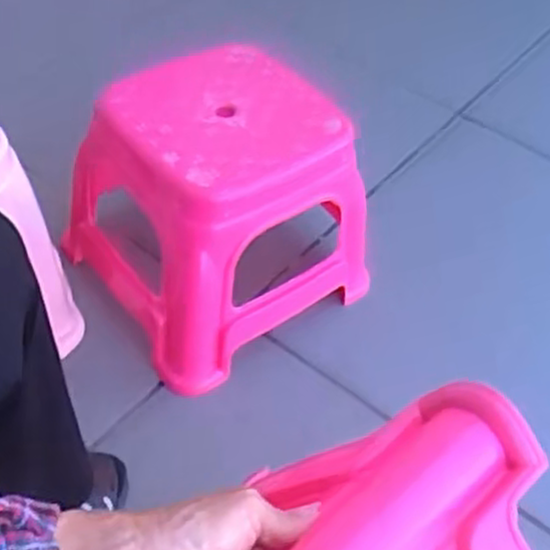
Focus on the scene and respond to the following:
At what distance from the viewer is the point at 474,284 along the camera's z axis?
1132 millimetres

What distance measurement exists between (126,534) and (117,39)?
1334 millimetres

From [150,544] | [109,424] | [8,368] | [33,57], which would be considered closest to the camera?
[150,544]

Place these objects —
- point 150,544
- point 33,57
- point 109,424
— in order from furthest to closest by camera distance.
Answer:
point 33,57 > point 109,424 > point 150,544

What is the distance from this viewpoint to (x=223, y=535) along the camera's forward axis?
38.2 cm

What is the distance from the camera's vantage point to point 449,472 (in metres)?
0.44

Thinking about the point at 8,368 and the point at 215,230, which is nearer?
the point at 8,368

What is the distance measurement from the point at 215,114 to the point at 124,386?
0.32m

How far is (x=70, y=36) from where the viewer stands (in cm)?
149.2

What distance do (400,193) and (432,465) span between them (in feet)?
2.47

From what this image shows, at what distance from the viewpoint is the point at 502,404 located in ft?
1.50

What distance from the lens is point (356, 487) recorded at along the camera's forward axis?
1.439 feet

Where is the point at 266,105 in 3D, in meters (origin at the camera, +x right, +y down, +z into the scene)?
(-0.009, -0.187, 0.824)

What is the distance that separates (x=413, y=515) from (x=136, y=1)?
1.34 metres

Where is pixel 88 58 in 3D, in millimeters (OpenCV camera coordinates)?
(-385, -446, 1533)

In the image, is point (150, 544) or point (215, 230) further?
point (215, 230)

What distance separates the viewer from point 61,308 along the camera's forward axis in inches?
34.25

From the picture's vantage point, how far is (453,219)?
1.15 metres

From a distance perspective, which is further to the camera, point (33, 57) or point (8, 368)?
point (33, 57)

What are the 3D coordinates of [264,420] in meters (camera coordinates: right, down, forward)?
(-0.011, 0.160, 0.868)

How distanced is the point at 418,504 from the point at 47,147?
132.8 cm

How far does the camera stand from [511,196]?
1.14m

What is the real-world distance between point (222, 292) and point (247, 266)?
0.13m
